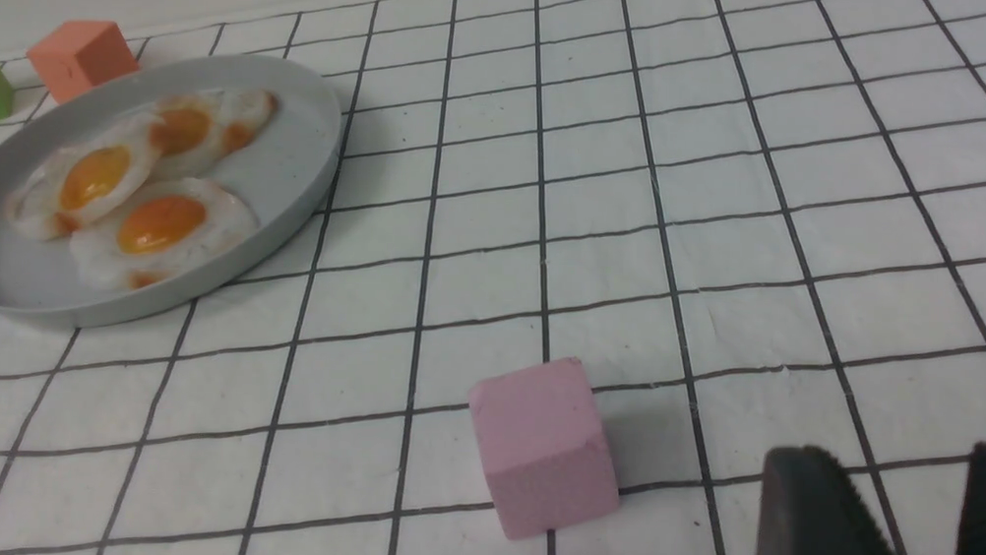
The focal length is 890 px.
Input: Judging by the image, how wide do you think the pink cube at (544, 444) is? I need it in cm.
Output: 3.5
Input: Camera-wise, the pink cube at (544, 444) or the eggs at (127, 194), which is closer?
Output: pink cube
